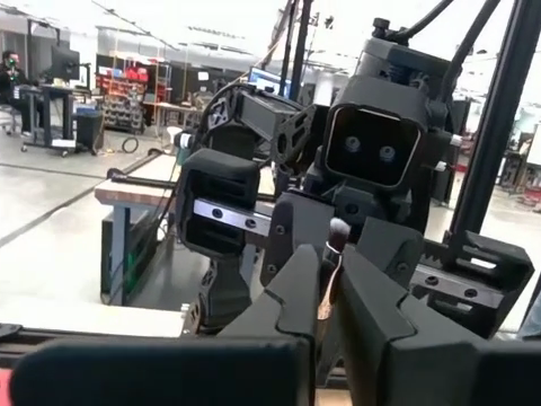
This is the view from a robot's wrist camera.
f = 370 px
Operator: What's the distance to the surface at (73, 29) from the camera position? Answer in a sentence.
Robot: It's roughly 4.78 meters from the lens.
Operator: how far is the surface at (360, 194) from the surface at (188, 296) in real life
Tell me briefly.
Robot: Straight line: 2.18 meters.
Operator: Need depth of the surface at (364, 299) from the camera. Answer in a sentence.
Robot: I'd estimate 0.07 meters.
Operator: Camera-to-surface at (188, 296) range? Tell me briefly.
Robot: About 2.23 meters.
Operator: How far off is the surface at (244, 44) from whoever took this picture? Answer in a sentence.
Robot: That's 4.68 meters.
